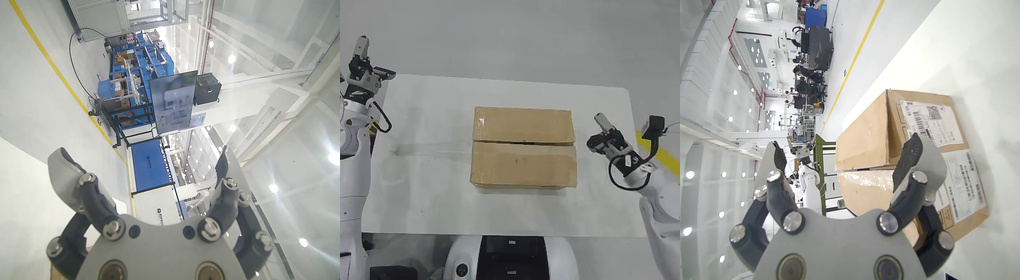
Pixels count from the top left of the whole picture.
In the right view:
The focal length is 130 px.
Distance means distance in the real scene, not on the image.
Can you estimate how far point (970, 130) is from point (747, 38)? approx. 7.08 m
Can you estimate how far point (724, 232) is from point (867, 34)? approx. 7.49 m
Can you estimate how far point (892, 76) is from point (720, 94)? approx. 5.96 m
Distance from camera to point (747, 38): does it exceed 10 m? no
